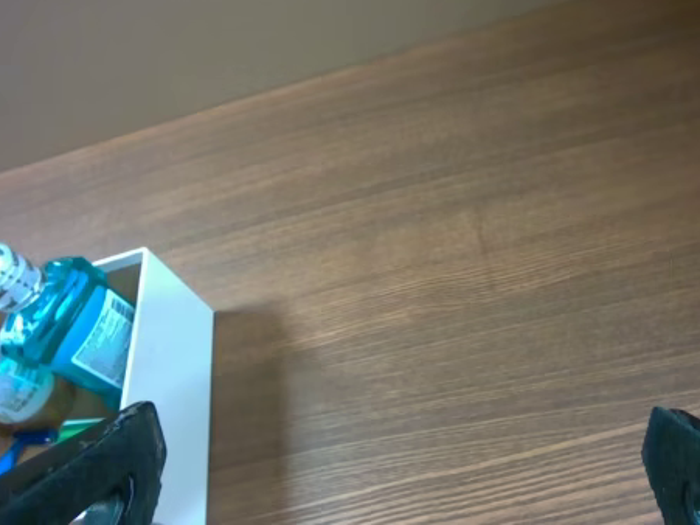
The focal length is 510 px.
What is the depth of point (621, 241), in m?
0.418
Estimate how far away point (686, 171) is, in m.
0.448
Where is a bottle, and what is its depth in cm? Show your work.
Position in the image: (67, 323)
Endpoints: (25, 363), (76, 257)
Apparent span = sqrt((76 - 25)^2 + (363 - 257)^2) = 118 px
Physical span ≈ 7.3 cm
Depth = focal length * physical span / apparent span = 510 * 7.3 / 118 = 31.6 cm
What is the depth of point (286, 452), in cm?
36.8
